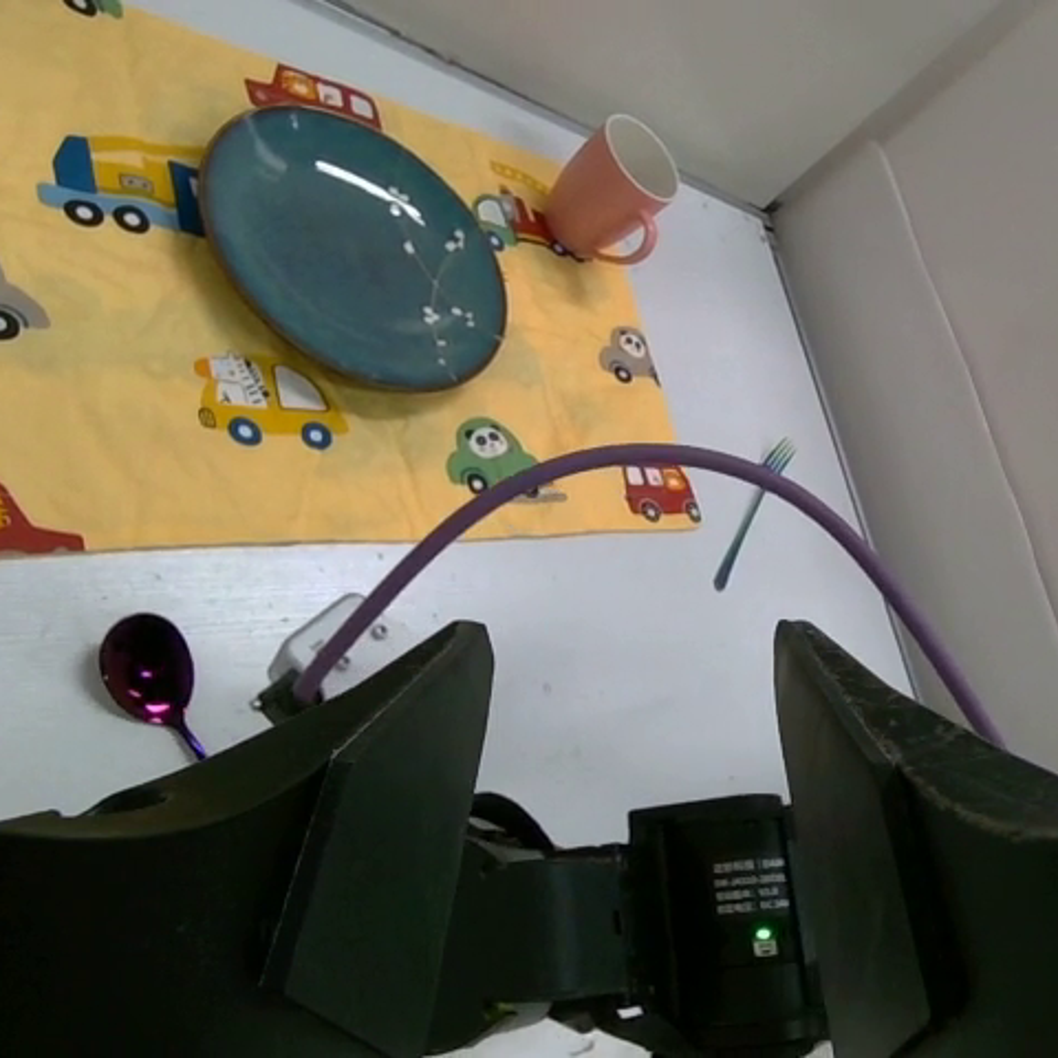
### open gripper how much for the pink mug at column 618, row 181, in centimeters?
I'd say 9.0 centimeters.

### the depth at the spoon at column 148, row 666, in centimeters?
Estimated at 40.8 centimeters.

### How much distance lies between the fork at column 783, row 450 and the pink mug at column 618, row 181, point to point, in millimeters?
I'd say 319 millimeters.

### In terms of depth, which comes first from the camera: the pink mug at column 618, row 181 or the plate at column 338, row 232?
The plate is closer.

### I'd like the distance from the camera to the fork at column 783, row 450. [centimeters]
Its depth is about 88.4 centimeters.

